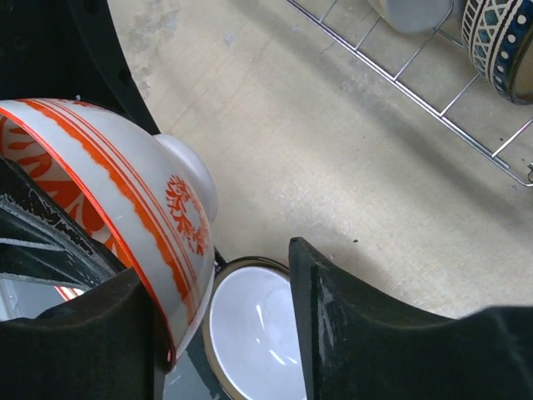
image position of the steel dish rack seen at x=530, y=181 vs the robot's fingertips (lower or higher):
Higher.
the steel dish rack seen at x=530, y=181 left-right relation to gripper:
Right.
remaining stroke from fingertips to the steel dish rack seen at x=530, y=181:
7.1cm.
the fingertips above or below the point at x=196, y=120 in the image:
Below.
